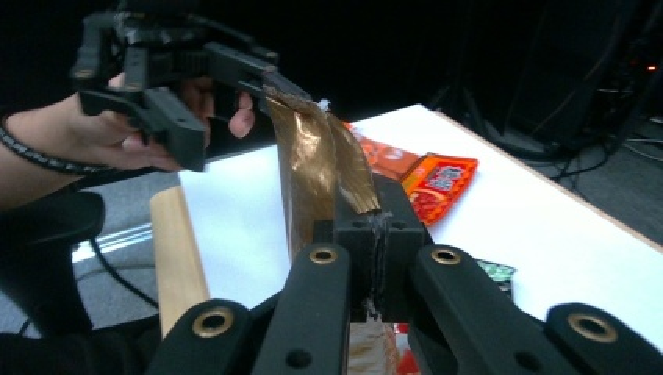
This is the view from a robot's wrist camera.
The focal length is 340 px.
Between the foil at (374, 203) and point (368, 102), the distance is 150.6 cm.
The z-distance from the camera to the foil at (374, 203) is 9.2 cm.
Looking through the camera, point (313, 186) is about 11.6 cm away.
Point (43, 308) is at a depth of 44.9 cm.
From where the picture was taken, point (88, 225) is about 42.6 cm away.
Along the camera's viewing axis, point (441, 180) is 51.1 cm out.
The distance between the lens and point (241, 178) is 55.2 cm.
